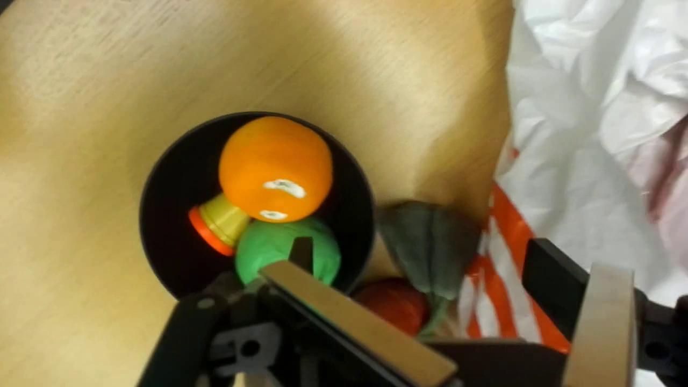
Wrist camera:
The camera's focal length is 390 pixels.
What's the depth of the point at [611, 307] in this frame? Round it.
About 10 cm
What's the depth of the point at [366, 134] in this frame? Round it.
About 35 cm
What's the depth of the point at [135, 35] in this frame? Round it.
About 31 cm
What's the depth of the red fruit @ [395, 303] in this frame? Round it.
About 33 cm
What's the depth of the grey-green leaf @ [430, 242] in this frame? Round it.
About 35 cm
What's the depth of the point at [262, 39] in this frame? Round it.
About 32 cm
